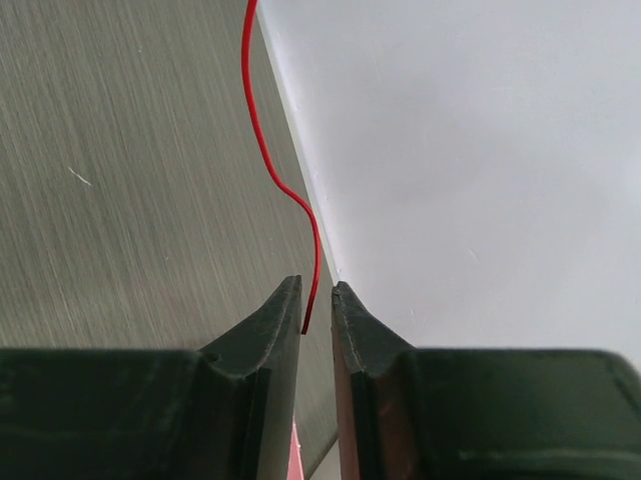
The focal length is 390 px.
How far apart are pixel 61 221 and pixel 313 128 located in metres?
0.405

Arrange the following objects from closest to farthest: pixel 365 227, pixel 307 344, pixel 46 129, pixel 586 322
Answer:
pixel 46 129
pixel 586 322
pixel 307 344
pixel 365 227

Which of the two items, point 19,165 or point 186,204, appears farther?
point 186,204

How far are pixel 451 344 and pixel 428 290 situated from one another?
0.085 metres

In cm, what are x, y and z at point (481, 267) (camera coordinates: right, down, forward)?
(21.4, 3.8, 52.5)

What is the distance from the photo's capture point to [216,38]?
54.1 centimetres

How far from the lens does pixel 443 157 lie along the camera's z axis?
1.736ft

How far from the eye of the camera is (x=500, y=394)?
0.032 metres

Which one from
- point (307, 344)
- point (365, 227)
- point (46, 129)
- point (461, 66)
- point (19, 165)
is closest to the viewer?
point (19, 165)

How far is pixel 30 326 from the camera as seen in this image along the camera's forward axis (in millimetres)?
313

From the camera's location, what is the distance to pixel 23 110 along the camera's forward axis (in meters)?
0.341

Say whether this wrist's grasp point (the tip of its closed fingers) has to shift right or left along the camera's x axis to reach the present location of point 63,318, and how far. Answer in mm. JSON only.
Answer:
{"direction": "left", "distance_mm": 218}

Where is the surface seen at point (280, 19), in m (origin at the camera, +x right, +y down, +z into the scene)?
(-0.068, -0.364, 0.643)

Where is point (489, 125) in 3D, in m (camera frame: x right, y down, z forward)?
(0.209, -0.143, 0.488)

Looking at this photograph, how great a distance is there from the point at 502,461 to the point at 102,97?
0.469 metres

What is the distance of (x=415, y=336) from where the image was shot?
23.11 inches

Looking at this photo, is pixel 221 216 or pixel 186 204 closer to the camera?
pixel 186 204

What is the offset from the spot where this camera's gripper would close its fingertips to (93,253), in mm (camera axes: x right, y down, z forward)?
(-209, -5, 211)

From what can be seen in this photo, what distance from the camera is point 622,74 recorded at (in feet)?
1.330

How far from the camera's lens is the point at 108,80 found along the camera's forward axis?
407 millimetres

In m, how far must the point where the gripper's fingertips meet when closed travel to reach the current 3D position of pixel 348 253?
0.501

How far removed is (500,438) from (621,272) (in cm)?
51.8

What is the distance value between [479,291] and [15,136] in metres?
0.541

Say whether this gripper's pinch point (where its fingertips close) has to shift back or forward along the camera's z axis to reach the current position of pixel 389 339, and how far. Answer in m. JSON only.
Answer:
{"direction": "back", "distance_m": 0.062}

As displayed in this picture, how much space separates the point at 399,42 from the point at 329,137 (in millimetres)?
172

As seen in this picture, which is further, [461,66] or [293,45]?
[293,45]

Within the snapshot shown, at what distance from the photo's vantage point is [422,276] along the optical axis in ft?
1.895
